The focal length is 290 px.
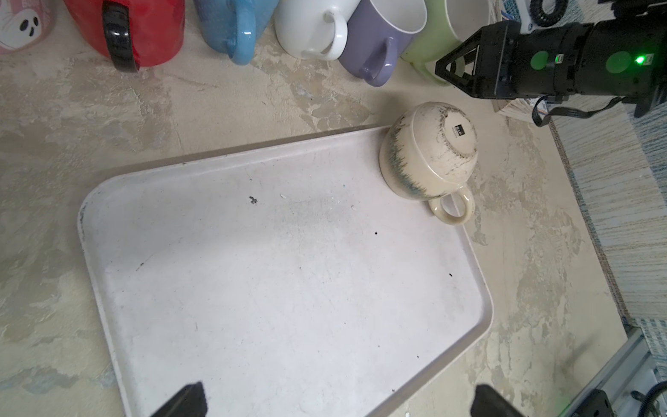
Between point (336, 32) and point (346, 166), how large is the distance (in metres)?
0.128

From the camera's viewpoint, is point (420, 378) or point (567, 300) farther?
point (567, 300)

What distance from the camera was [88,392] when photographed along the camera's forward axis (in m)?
0.199

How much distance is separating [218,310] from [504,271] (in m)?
0.387

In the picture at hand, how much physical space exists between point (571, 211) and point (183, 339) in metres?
0.663

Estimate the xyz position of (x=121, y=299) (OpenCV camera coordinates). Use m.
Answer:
(-0.158, 0.064, 0.217)

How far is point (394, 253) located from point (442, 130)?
0.137 m

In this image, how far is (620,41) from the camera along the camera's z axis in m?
0.222

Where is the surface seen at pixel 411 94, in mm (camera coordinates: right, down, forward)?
(114, -157, 418)

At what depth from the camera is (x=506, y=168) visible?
0.479 metres

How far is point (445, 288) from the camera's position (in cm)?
35.3

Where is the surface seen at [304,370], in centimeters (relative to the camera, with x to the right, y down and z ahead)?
(-2.6, 13.7, 26.0)

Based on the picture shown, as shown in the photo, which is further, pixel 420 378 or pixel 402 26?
pixel 402 26

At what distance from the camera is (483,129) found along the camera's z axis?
477mm

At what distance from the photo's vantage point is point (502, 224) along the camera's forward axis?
438 millimetres

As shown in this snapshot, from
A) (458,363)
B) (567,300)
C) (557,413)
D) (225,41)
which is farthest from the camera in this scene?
(567,300)

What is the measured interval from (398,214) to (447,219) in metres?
0.062

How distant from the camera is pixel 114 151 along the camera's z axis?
24.1 cm

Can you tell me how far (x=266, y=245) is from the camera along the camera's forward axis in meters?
0.272

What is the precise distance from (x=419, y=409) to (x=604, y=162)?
58.7 centimetres

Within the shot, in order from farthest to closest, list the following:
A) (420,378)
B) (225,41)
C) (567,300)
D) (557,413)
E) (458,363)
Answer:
(567,300) > (557,413) > (458,363) > (420,378) > (225,41)

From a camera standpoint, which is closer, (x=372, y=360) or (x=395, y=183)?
(x=372, y=360)

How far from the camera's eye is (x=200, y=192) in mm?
259
